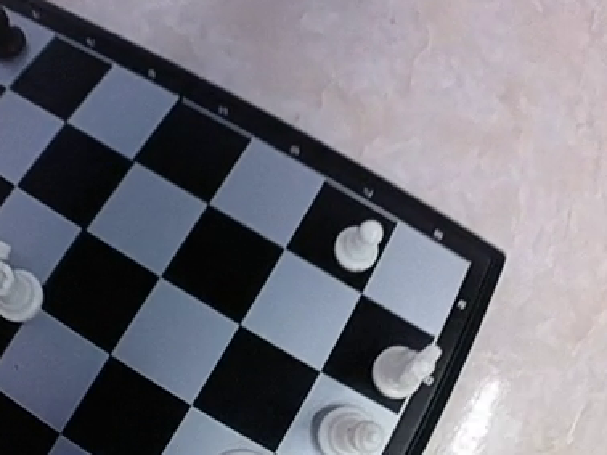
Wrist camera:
Question: What's the 3D distance the surface at x=151, y=303 to the surface at x=301, y=405 (cm)?
Answer: 6.1

Question: Is the surface at x=151, y=303 more in the foreground than the surface at x=423, y=134?
Answer: yep

Question: What's the distance to the surface at x=164, y=283 from the camera position (cm)?
Answer: 18.8

Question: Pick the farther one: the surface at x=196, y=196 or the surface at x=174, y=434.
Answer: surface at x=196, y=196

Question: What is the depth value of the surface at x=98, y=377 (cm)?
Answer: 17.3

Question: In this picture, how far from the camera is the surface at x=301, y=405 (cm)?
Answer: 18.3

